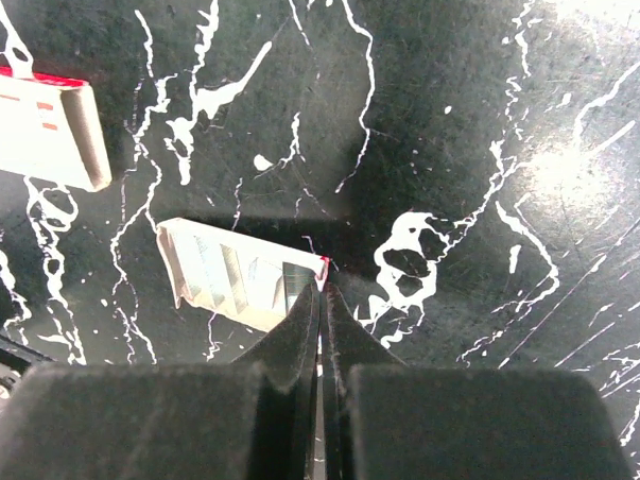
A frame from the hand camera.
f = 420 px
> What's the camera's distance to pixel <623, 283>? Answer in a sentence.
The estimated depth of pixel <623, 283> from the camera is 13.0cm.
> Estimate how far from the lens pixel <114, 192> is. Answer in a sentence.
Relative to the camera, pixel <114, 192> sits at a depth of 17.4cm.
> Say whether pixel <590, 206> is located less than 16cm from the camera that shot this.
yes
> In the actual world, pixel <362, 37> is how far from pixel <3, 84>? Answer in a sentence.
A straight line from pixel <362, 37> to pixel <3, 84> would be 12.6cm long.
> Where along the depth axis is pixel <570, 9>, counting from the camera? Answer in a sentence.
From where the picture was taken, pixel <570, 9> is about 9.7cm away.
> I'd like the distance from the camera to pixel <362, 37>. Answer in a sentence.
From the lens, pixel <362, 37> is about 11.4cm away.
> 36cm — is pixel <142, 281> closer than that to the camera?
yes
